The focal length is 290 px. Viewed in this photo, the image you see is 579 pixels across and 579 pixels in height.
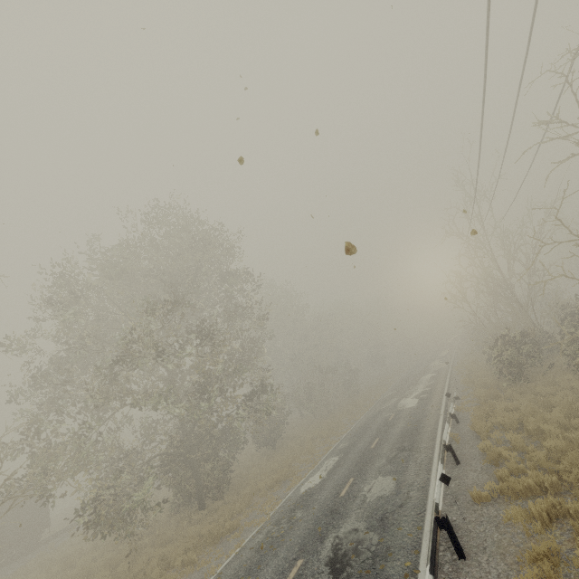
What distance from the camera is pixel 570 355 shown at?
1588cm

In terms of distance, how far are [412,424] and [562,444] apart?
8968mm

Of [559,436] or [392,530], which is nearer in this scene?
[392,530]

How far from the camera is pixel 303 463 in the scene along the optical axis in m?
19.3

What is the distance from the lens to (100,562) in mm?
15484

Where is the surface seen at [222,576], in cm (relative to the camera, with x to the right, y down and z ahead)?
(-222, 948, 955)

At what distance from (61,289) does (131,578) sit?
13.7 m

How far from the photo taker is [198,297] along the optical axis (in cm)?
1989

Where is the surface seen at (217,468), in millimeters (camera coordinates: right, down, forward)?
(-4650, 11553, 18719)

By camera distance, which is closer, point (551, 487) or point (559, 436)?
point (551, 487)

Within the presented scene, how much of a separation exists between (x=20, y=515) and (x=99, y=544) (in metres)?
9.54

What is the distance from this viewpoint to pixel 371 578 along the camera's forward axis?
273 inches

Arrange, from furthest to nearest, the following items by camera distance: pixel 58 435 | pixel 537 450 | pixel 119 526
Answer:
pixel 58 435
pixel 119 526
pixel 537 450

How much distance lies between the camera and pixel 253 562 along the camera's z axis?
9.56m

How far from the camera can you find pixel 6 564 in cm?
2136

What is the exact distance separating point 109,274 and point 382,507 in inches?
693

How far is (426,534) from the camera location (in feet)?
25.6

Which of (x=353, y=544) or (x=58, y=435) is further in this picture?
(x=58, y=435)

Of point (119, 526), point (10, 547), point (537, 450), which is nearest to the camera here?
point (537, 450)

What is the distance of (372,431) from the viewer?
63.5 feet

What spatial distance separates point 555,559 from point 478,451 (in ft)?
20.8

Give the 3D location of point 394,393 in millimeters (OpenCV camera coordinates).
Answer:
(11064, 10874, 30391)
